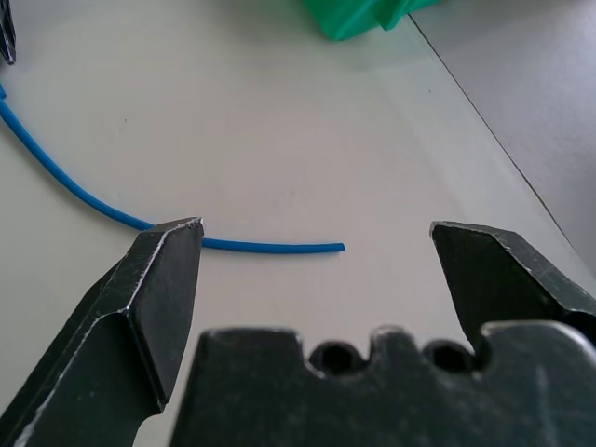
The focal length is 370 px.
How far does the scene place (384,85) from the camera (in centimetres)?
25.5

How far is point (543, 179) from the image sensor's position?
0.257 metres

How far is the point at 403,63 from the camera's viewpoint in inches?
10.43

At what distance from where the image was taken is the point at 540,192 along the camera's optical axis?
0.253 meters

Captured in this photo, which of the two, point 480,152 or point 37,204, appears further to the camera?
point 480,152

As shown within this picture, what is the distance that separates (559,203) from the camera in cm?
25.3

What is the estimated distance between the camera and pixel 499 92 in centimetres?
27.5

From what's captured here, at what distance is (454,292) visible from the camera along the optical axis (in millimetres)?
90

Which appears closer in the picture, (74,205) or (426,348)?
(426,348)

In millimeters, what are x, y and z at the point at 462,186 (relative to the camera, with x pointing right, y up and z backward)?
(112, 25, -242)

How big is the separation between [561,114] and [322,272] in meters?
0.235

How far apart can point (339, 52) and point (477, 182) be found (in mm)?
131

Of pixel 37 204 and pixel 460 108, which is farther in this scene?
pixel 460 108

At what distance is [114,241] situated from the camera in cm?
18.1

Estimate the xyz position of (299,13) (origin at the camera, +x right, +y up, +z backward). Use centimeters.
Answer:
(0.4, 15.1, -26.1)

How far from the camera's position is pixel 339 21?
21.9 cm

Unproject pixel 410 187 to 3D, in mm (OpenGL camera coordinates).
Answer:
(75, 23, -234)

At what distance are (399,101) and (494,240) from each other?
0.668 feet

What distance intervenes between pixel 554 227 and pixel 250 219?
0.677 feet

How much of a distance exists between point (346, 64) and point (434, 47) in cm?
7.6

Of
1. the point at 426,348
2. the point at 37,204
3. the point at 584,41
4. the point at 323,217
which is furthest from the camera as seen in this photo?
the point at 584,41

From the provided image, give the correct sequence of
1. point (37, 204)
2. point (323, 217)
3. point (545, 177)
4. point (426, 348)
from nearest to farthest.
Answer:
point (426, 348) → point (37, 204) → point (323, 217) → point (545, 177)
